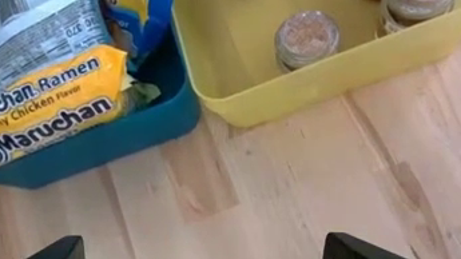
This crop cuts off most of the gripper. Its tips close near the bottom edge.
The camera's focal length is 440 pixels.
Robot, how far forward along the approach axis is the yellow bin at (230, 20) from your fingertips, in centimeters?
Approximately 28 cm.
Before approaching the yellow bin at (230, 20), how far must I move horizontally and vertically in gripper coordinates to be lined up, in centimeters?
Go 4 cm to the right and 6 cm up.
